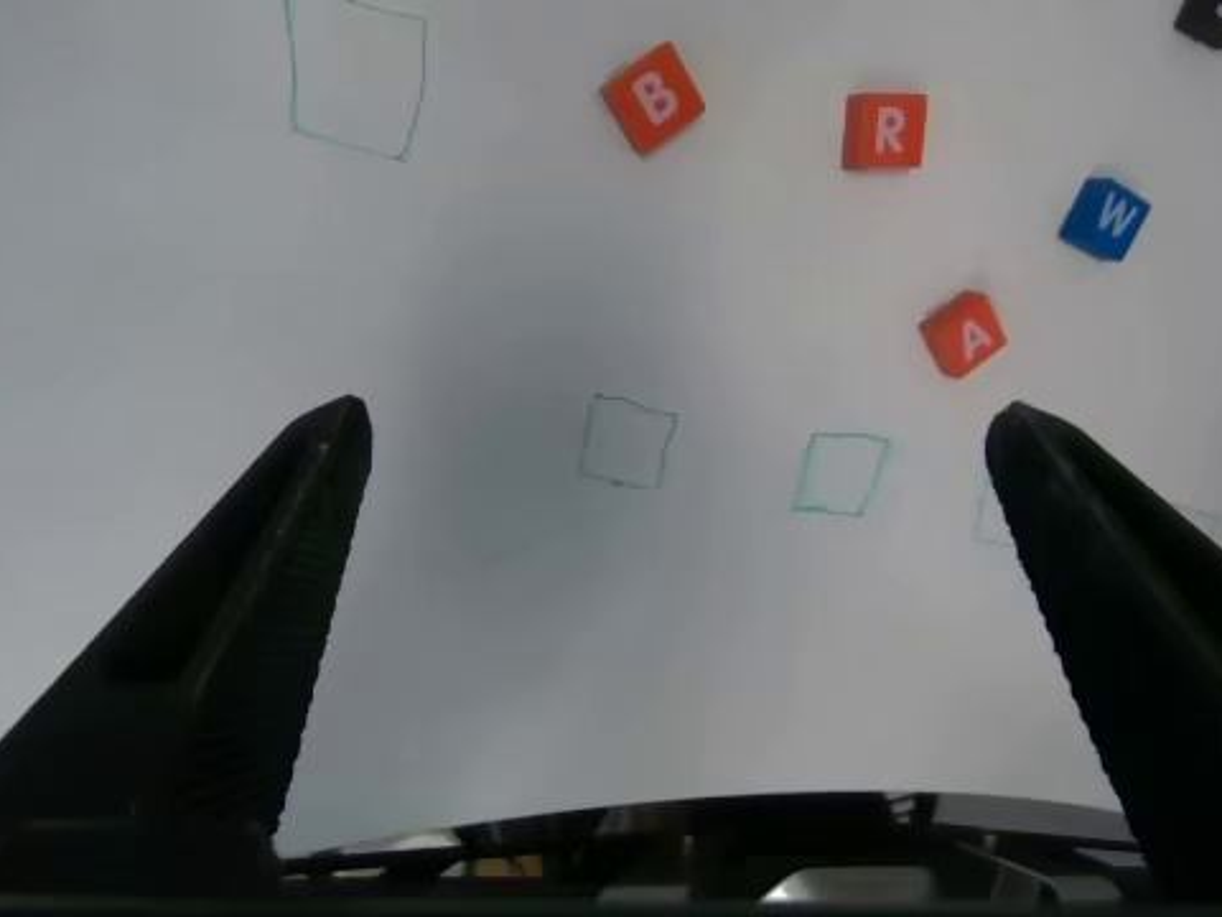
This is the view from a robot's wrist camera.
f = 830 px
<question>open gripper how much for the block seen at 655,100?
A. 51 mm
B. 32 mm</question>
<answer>B</answer>
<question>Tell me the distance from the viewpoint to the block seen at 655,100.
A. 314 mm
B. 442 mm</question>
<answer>A</answer>
